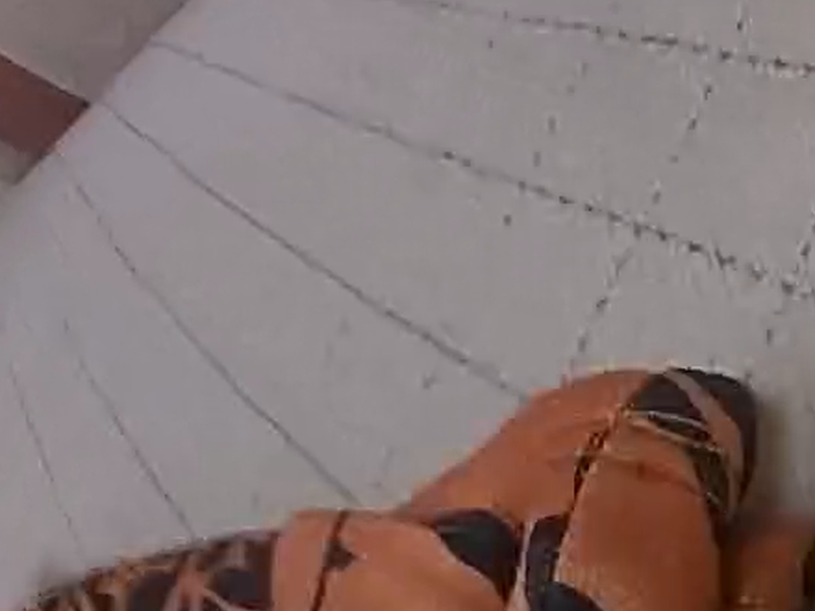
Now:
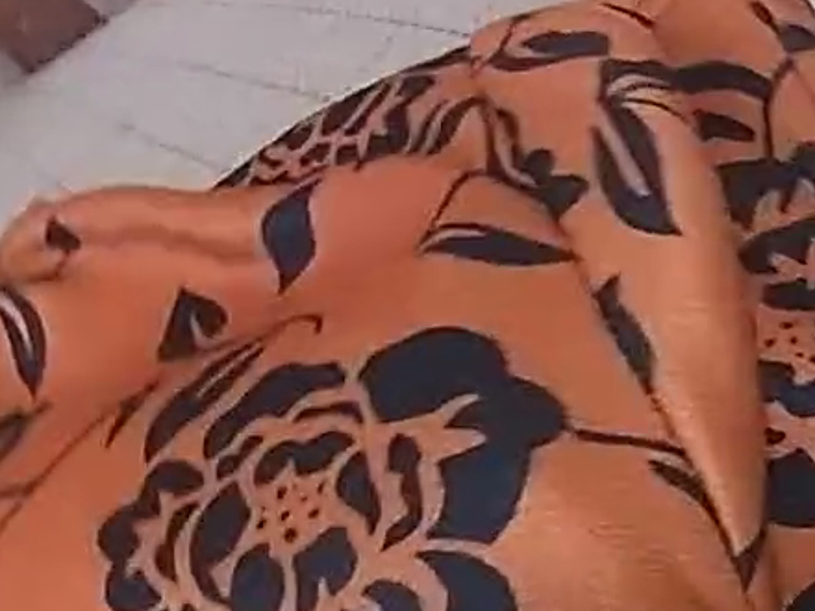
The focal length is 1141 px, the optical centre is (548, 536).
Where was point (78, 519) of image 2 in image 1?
out of view
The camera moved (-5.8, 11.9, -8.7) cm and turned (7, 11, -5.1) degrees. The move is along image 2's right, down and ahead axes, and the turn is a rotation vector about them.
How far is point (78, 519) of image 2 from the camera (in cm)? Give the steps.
Same point in image 1: out of view, so can't triangulate
Depth ~ 17.6 cm
